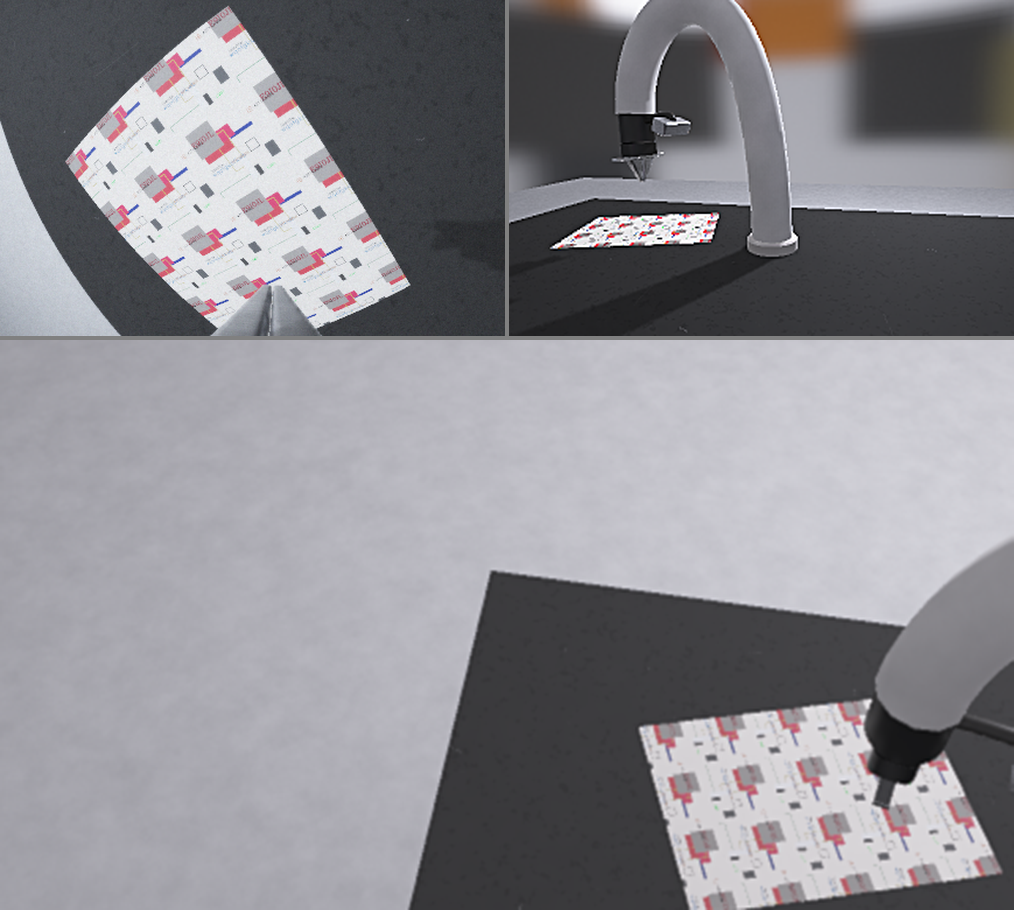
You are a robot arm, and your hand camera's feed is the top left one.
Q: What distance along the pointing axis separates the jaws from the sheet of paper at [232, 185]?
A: about 11.3 cm
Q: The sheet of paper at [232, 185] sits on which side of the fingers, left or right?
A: left
